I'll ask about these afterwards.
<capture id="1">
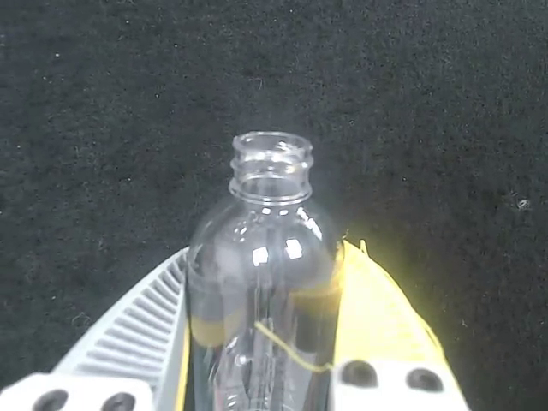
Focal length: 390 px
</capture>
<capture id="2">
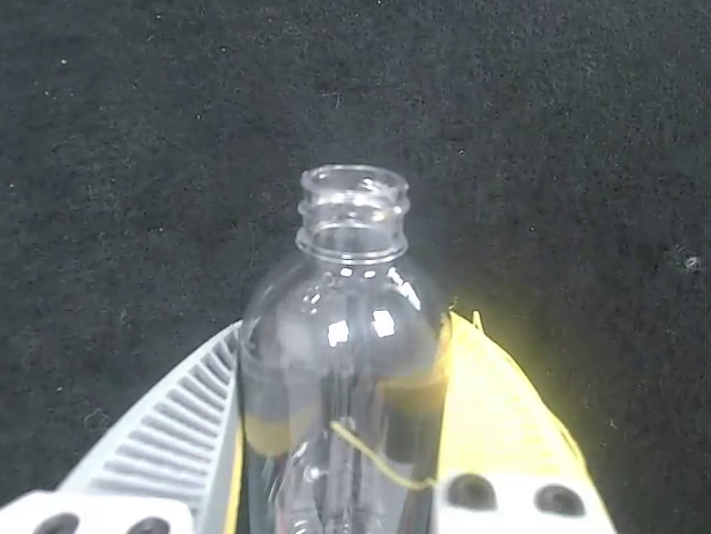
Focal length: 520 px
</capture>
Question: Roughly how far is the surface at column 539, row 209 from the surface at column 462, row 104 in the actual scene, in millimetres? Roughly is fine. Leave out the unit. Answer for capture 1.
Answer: 80

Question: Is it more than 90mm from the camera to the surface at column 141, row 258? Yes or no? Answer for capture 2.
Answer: yes

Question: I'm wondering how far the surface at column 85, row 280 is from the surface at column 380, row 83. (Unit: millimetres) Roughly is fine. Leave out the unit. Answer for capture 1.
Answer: 191

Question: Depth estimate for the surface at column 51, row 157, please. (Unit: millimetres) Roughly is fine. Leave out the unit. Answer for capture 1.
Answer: 182

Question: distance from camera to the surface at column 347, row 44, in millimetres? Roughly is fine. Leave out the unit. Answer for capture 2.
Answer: 213

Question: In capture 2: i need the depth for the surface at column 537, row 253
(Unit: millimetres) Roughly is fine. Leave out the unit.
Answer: 227

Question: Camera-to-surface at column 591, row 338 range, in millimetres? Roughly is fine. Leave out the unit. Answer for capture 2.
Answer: 229

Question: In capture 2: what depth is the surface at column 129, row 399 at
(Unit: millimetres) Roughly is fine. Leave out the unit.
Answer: 186

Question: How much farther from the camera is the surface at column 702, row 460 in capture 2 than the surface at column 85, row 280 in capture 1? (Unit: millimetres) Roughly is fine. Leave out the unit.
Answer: 50

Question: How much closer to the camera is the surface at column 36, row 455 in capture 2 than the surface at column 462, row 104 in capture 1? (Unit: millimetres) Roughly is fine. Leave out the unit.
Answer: 60

